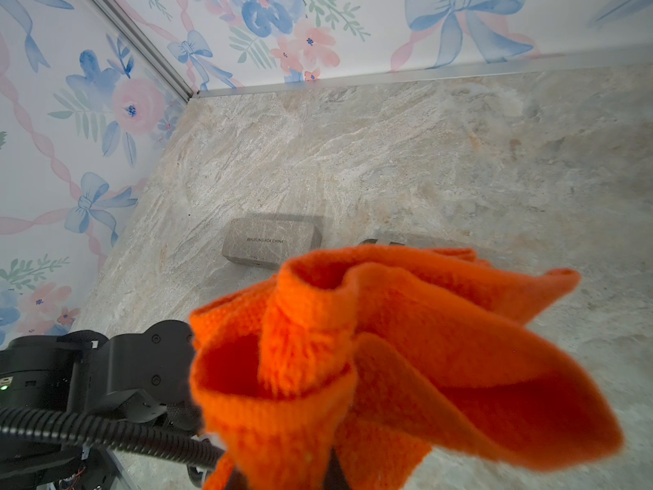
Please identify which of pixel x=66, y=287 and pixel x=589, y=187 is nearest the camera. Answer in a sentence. Of pixel x=66, y=287 and pixel x=589, y=187, nearest the camera position is pixel x=589, y=187.
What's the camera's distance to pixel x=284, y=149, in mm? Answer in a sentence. The distance between the lens and pixel x=284, y=149 is 515 millimetres.
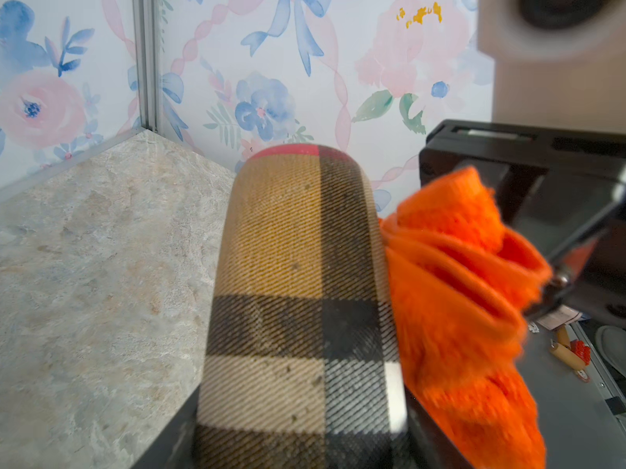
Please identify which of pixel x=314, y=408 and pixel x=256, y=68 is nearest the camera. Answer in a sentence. Of pixel x=314, y=408 and pixel x=256, y=68, nearest the camera position is pixel x=314, y=408.
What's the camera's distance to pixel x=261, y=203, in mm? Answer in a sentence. The distance between the lens and pixel x=261, y=203 is 93 millimetres.
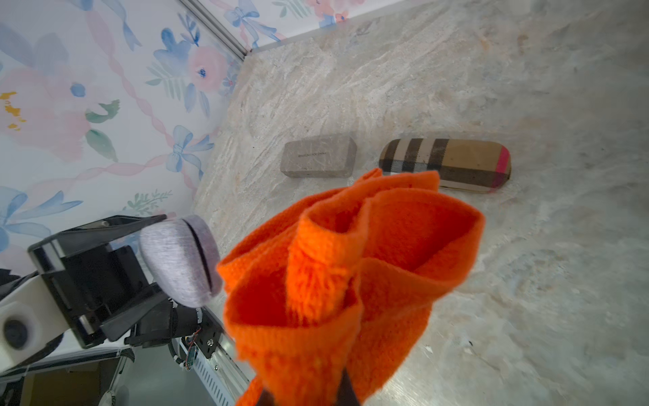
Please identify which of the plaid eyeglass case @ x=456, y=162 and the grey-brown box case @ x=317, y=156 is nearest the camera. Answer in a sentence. Of the plaid eyeglass case @ x=456, y=162 and the grey-brown box case @ x=317, y=156, nearest the camera position is the plaid eyeglass case.
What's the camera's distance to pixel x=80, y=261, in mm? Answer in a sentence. The distance between the lens and pixel x=80, y=261 is 211 millimetres.
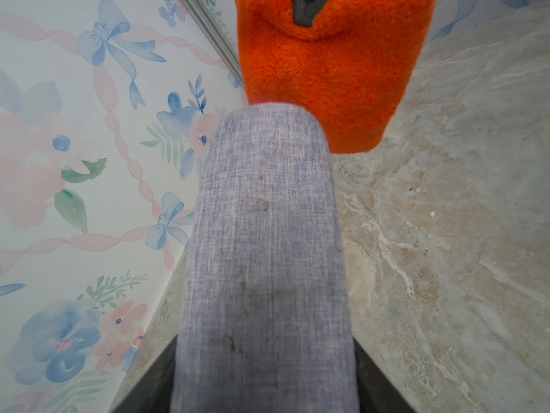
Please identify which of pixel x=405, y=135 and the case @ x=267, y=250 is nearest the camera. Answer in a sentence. Of pixel x=405, y=135 and the case @ x=267, y=250, nearest the camera position is the case @ x=267, y=250.
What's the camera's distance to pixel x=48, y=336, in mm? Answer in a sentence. The distance between the lens and pixel x=48, y=336 is 424 millimetres.
